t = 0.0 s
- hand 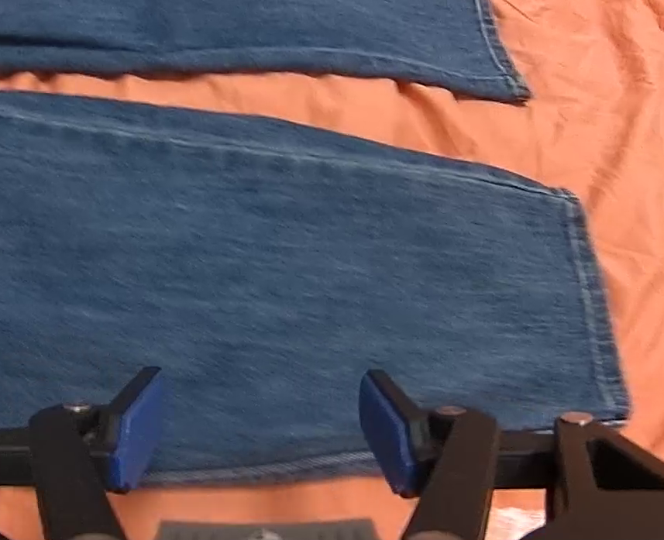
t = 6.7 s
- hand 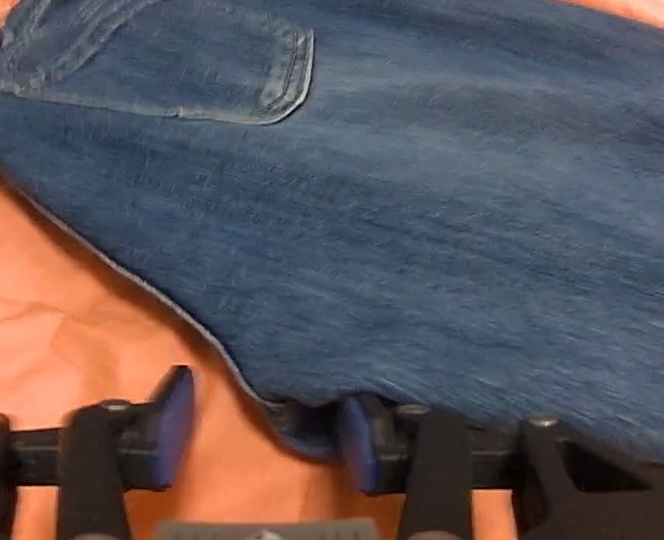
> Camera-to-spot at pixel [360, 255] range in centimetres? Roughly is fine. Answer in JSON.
{"result_cm": 20}
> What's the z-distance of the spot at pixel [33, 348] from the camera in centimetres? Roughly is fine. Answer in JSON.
{"result_cm": 18}
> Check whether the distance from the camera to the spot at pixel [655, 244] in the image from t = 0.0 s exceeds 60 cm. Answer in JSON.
{"result": false}
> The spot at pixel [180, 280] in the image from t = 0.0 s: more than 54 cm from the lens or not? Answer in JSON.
{"result": false}
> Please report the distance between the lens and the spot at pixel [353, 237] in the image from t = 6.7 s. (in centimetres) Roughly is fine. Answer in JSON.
{"result_cm": 19}
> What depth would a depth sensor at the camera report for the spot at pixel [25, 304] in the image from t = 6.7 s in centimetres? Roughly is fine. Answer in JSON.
{"result_cm": 19}
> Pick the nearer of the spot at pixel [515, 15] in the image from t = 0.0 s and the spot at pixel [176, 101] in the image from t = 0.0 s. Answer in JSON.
{"result": "spot at pixel [176, 101] in the image from t = 0.0 s"}
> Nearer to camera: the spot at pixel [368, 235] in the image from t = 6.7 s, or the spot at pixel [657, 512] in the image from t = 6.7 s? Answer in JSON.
{"result": "spot at pixel [657, 512] in the image from t = 6.7 s"}
